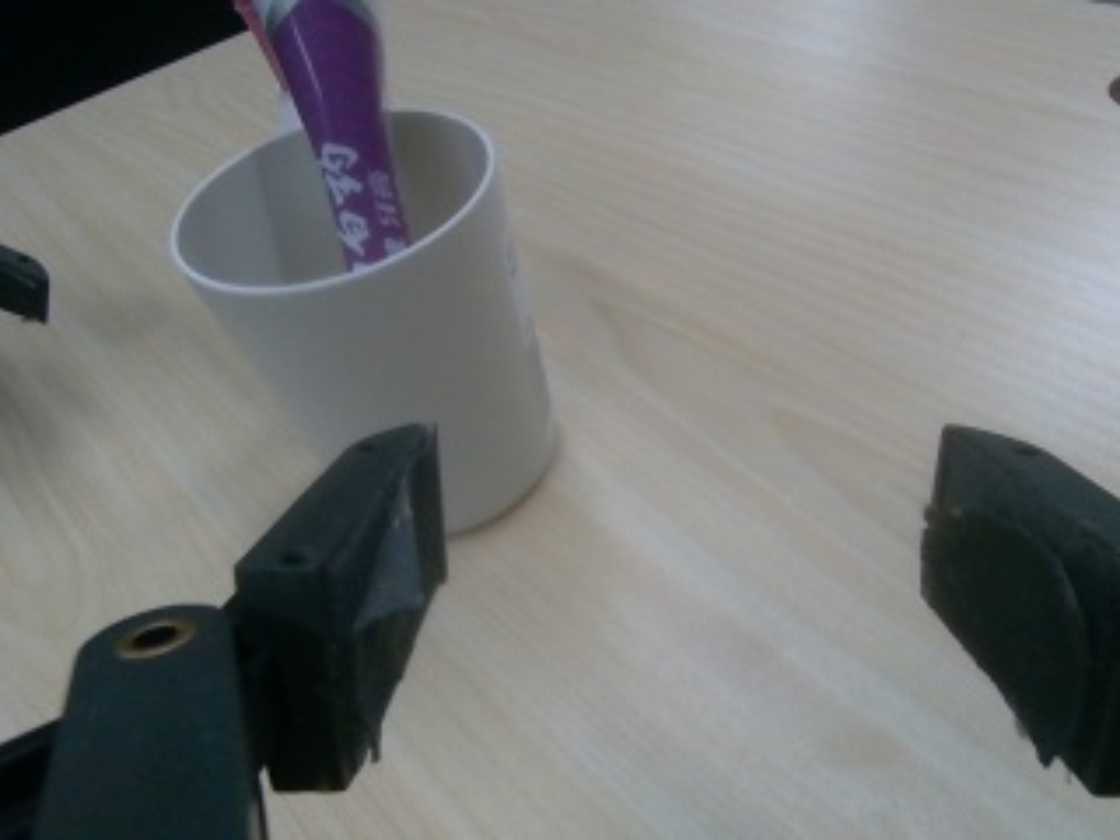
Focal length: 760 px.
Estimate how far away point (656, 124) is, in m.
0.378
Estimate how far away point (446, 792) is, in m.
0.177
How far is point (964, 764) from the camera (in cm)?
16.6
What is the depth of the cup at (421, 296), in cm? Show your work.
Real size ≈ 6.9 cm
Opposite edges: (281, 401), (508, 232)
Apparent size = √((508 − 281)² + (401 − 232)²) = 283 px
Distance = focal length × real size / apparent size = 760 × 6.9 / 283 = 18.5 cm
